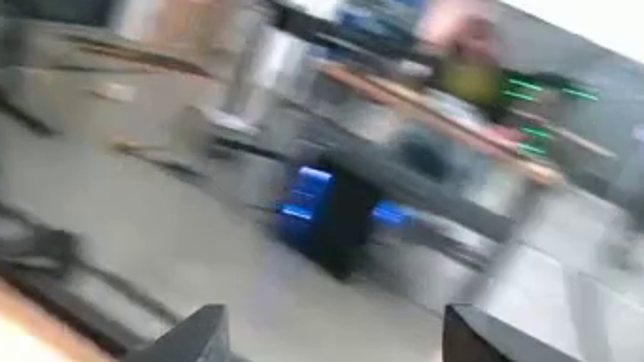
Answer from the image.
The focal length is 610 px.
Let me know whether the spot at (x=152, y=136) is farther from the camera than 2 m.
yes
The spot at (x=361, y=212) — depth?
Somewhere near 2.74 m.
Guess how far the spot at (x=542, y=17) is from the lens.
3.49 m.
Tell me the distance between the camera and the spot at (x=514, y=40).
Around 3.56 m.
When you look at this picture and think about how far things are from the camera, which would you say is nearer, the spot at (x=386, y=285) or the spot at (x=541, y=242)?
The spot at (x=386, y=285) is nearer.
